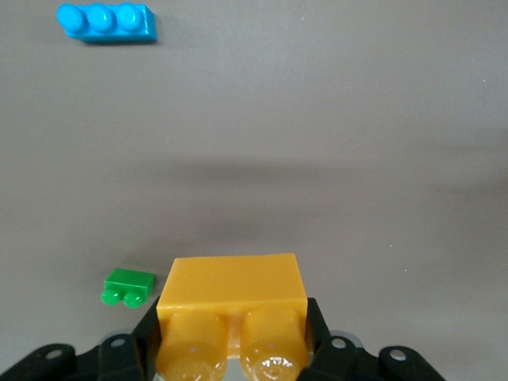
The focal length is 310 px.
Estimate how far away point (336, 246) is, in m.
0.49
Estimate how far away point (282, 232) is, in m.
0.48
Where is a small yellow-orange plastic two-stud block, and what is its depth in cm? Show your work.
Pixel: (226, 307)
Edges: (158, 317), (305, 317)
Size in pixels = 305 - 158 = 147 px
Actual size ≈ 6.2 cm
Distance = focal length · actual size / size in pixels = 310 · 6.2 / 147 = 13.1 cm
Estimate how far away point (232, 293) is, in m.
0.13
